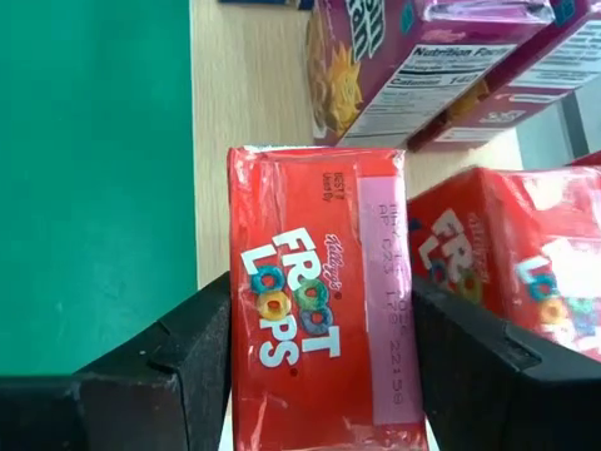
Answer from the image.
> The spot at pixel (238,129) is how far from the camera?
I'd estimate 0.222 m.
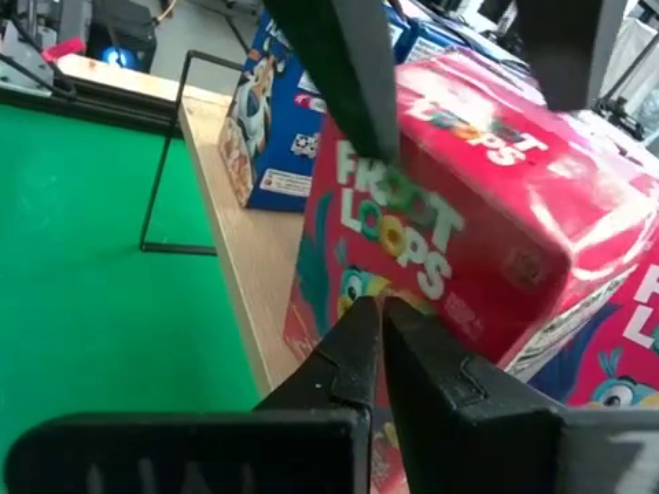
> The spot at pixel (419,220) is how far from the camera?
I'd estimate 0.091 m.
